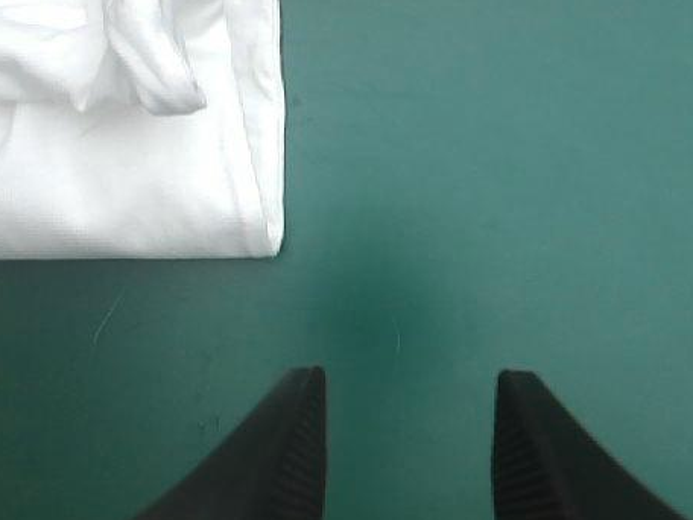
For the fingertips to meet the cloth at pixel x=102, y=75, what sideways, vertical and forward/back shift is required? Tell me briefly.
Looks like 10.5 cm left, 3.0 cm up and 15.8 cm forward.
